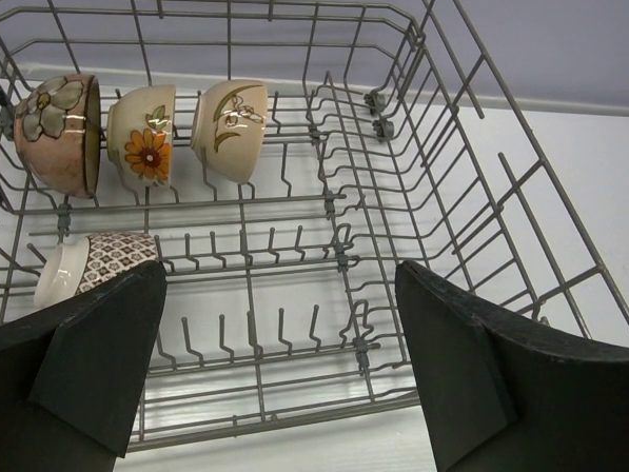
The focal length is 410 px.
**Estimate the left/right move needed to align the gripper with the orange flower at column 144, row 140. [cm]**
14.1 cm to the left

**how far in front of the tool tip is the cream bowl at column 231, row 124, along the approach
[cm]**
25.4 cm

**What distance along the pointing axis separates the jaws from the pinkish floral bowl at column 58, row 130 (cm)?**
21.9 cm

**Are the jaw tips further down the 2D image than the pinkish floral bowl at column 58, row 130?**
yes

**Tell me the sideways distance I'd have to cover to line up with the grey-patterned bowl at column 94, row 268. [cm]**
14.7 cm to the left

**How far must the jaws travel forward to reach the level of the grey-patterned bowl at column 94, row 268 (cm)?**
8.9 cm

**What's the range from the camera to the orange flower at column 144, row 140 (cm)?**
40.0 cm

